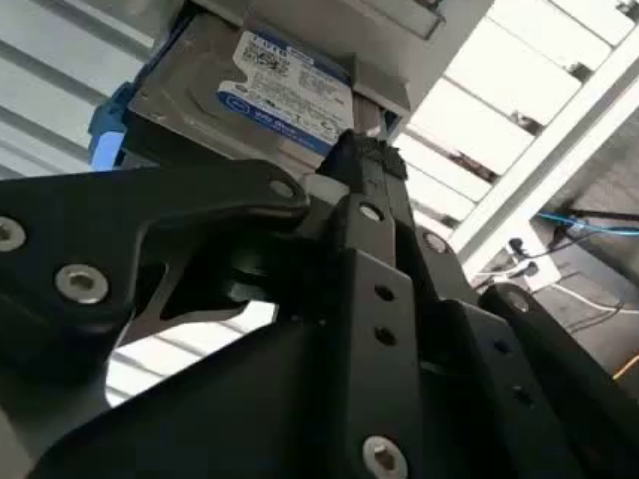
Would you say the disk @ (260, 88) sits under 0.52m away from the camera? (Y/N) Y
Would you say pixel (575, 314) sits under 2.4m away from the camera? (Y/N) Y
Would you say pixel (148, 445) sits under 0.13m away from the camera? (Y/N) Y
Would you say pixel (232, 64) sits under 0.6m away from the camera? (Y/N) Y
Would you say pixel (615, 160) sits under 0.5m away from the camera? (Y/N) N
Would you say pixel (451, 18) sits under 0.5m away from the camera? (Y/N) Y
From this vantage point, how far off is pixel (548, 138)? 0.350m
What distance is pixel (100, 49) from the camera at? 0.326m
